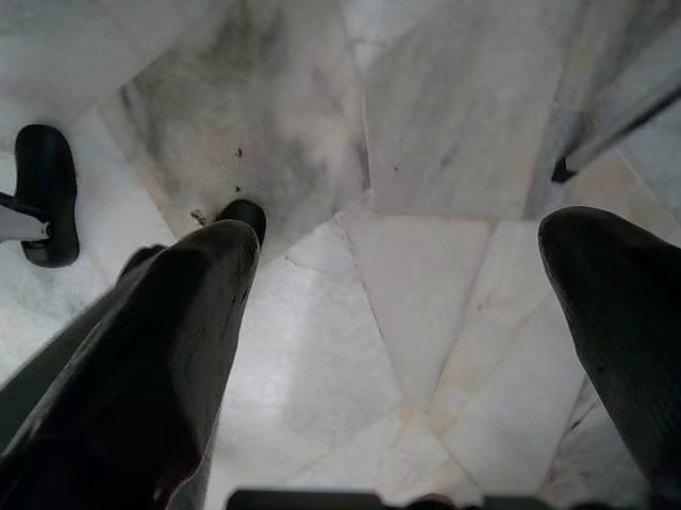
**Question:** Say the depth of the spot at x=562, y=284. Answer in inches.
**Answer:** 3.6 in.

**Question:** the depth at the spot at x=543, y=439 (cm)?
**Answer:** 75.4 cm.

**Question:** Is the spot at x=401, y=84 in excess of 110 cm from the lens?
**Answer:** Nope.

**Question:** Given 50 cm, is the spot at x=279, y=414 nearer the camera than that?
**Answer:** Nope.

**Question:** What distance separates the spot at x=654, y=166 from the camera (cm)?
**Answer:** 65.0 cm.

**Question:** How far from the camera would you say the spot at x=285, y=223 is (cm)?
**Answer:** 64.3 cm.

